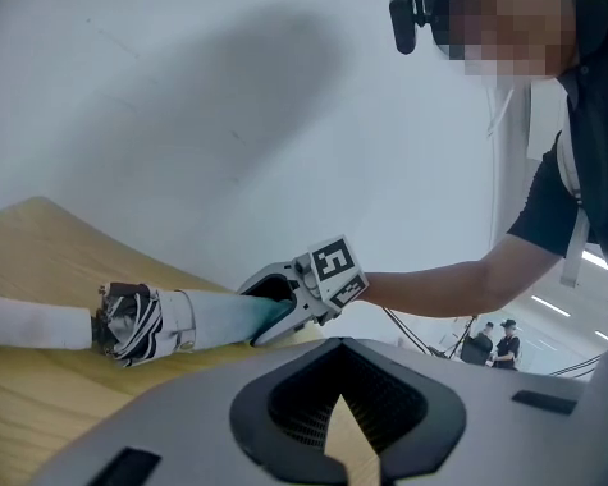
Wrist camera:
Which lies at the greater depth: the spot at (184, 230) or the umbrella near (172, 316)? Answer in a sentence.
The spot at (184, 230) is the farther one.
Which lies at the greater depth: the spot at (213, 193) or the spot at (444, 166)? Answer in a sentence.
The spot at (444, 166) is the farther one.
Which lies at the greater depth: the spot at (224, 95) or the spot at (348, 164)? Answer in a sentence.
The spot at (348, 164) is the farther one.
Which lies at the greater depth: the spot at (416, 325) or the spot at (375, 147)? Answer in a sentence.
The spot at (416, 325) is the farther one.
